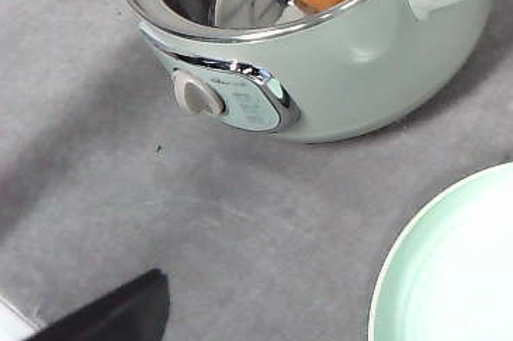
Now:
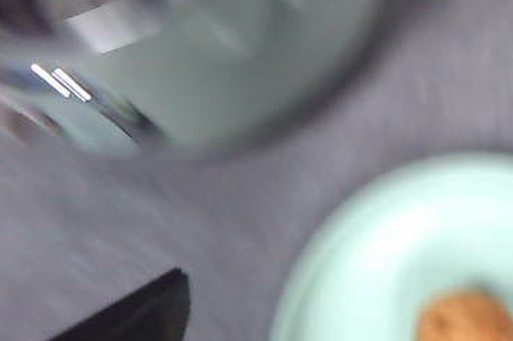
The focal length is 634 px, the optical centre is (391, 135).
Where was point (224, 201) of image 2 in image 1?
[337, 183]
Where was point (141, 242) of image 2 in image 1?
[265, 210]
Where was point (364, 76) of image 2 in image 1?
[464, 95]
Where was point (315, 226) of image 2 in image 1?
[413, 208]
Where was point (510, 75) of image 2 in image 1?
out of view
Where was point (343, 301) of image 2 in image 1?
[435, 264]
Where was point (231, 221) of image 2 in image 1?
[342, 199]
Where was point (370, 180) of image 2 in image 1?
[463, 175]
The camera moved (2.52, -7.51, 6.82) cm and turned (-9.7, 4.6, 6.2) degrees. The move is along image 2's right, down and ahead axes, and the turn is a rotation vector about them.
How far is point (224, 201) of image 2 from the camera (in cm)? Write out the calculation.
Same point in image 1: (337, 183)
Lens distortion: small
Without the rotation = (337, 183) rotated by (9.7, -4.6, -6.2) degrees = (285, 84)
Shift in y = 84 - 201 = -117 px
Pixels from centre = 84 - 135 = -51 px
Depth = (focal length * move down - pixels from centre * move ahead) / shift = (634 * (-7.51) - (-51) * 6.82) / (-117) = (-4761.34 - (-347.82)) / (-117) = -4413.52 / (-117) = 37.7 cm
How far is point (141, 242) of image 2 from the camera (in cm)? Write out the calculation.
Same point in image 1: (265, 210)
Lens distortion: small
Without the rotation = (265, 210) rotated by (9.7, -4.6, -6.2) degrees = (215, 119)
Shift in y = 119 - 242 = -123 px
Pixels from centre = 119 - 135 = -16 px
Depth = (focal length * move down - pixels from centre * move ahead) / shift = (634 * (-7.51) - (-16) * 6.82) / (-123) = (-4761.34 - (-109.12)) / (-123) = -4652.22 / (-123) = 37.8 cm
